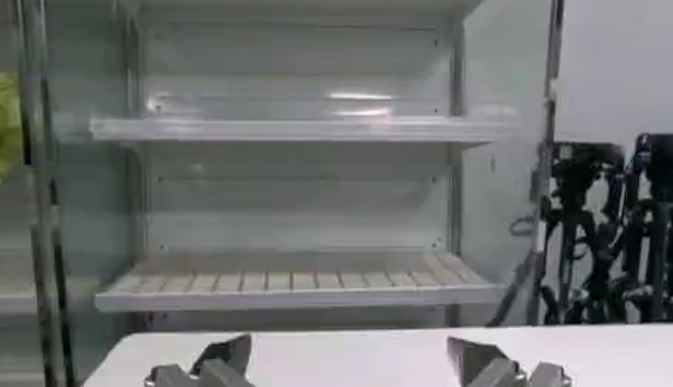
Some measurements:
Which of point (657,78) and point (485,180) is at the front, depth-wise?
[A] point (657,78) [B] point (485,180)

[B] point (485,180)

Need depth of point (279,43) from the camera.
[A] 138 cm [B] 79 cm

[A] 138 cm

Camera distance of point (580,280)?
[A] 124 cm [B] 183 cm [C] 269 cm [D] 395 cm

[A] 124 cm

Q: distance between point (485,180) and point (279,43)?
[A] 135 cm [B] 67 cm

[B] 67 cm

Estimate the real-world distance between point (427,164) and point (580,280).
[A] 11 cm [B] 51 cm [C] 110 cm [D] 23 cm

[B] 51 cm

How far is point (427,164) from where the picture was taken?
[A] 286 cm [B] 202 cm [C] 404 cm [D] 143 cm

[D] 143 cm

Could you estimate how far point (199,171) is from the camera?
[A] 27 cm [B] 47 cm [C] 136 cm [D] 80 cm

[C] 136 cm

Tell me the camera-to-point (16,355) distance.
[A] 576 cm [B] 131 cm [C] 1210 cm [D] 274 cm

[B] 131 cm

